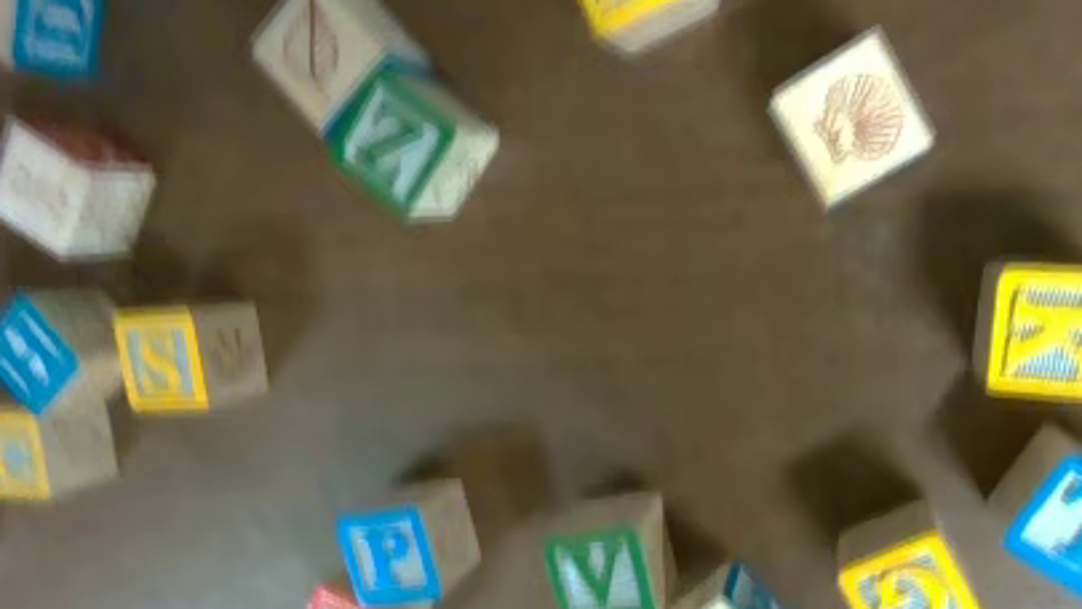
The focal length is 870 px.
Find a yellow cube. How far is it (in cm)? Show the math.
Location: (1051, 311)
Endpoints: (1047, 399), (1059, 266)
Size in the image = √((1059 - 1047)² + (399 - 266)²) = 134 px
True size ≈ 3.3 cm
Depth = focal length · true size / size in the image = 870 · 3.3 / 134 = 21.4 cm
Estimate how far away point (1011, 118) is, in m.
0.235
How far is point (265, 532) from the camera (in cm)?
31.8
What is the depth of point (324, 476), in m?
0.307
